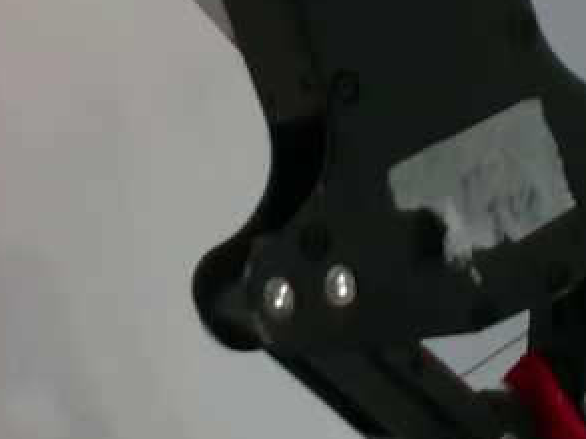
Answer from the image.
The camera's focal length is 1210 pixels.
What distance separates the spot at 73,219 from the spot at 135,425 in mm?
Answer:
86 millimetres.
Tell me the distance between the spot at 215,393 and the spot at 1,211. Measure in mm.
Answer:
98 millimetres.
How far is the spot at 73,219 from where the picture was taken in mm?
Answer:
448 millimetres.
What's the range from the camera to the spot at 135,425 in mm?
Answer:
402 millimetres.
Guess how far the spot at 119,391 is from the lens. Measure in mm.
Answer:
407 millimetres.
Find the depth of the spot at 215,393. Measure in mm.
Answer:
441 millimetres.
How far from the camera would you say the spot at 1,211 is in mm?
Answer:
423 millimetres.
